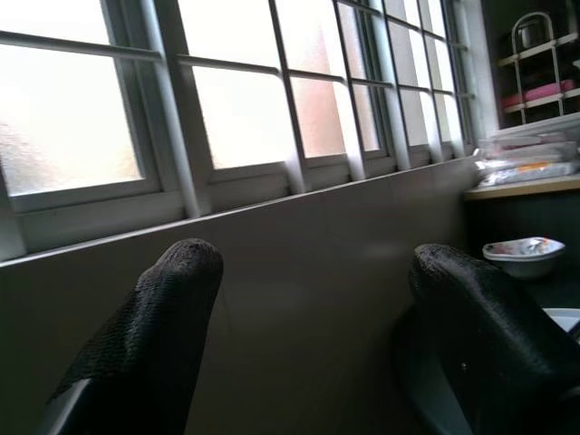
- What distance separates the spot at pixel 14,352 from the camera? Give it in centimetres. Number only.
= 25.8
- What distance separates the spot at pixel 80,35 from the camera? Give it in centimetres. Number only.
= 39.9
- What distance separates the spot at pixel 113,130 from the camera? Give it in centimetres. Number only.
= 41.8
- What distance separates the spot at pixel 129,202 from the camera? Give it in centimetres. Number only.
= 40.9
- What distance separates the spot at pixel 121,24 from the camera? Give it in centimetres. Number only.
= 42.3
